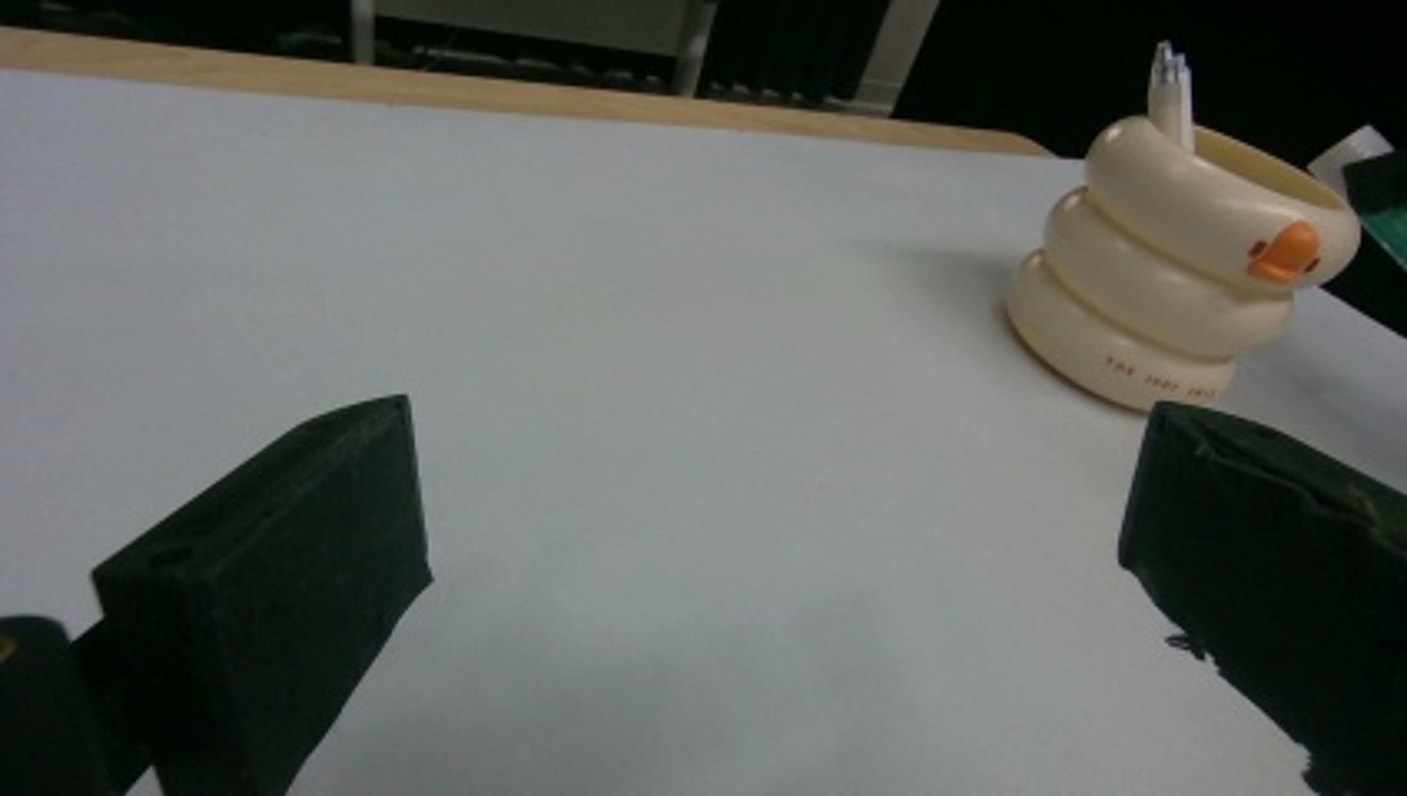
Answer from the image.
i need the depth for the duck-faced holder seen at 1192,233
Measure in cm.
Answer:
Approx. 26.2cm
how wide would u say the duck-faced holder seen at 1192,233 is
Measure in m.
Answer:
Approx. 0.098m
